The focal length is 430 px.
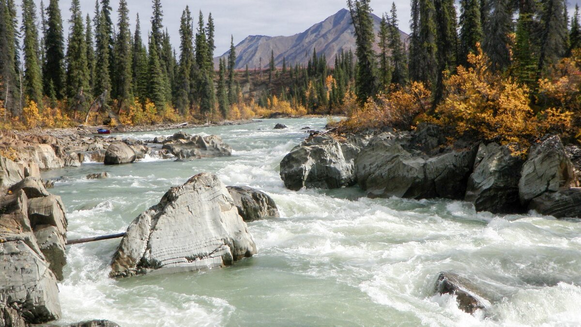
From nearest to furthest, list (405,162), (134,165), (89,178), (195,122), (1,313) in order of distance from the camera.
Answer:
1. (1,313)
2. (405,162)
3. (89,178)
4. (134,165)
5. (195,122)

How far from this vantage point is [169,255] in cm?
959

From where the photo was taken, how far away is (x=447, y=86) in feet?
71.7

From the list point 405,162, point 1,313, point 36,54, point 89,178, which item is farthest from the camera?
point 36,54

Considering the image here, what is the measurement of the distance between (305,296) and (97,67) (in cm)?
6620

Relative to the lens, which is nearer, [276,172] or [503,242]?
[503,242]

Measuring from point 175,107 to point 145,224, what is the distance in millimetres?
68407

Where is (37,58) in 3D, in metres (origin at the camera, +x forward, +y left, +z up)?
(65.06, 38.24, 15.88)

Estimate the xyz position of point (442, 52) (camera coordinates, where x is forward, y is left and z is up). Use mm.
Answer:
(27859, -9825, 7177)

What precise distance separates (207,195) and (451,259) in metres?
5.92

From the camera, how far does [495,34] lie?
21797mm

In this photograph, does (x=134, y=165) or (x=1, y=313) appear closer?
(x=1, y=313)

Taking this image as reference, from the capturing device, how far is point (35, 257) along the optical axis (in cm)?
702

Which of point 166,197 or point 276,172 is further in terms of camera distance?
point 276,172

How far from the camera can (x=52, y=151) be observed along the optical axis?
27906 millimetres

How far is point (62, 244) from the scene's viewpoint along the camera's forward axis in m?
9.02

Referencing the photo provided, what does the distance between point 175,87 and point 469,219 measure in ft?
233

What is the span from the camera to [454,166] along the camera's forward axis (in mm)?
16719

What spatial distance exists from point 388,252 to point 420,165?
7.41 metres

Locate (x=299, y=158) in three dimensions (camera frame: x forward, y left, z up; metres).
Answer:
(19.81, -0.41, 0.22)

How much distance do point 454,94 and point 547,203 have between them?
896cm

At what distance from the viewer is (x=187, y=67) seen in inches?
3130

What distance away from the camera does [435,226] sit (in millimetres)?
13125
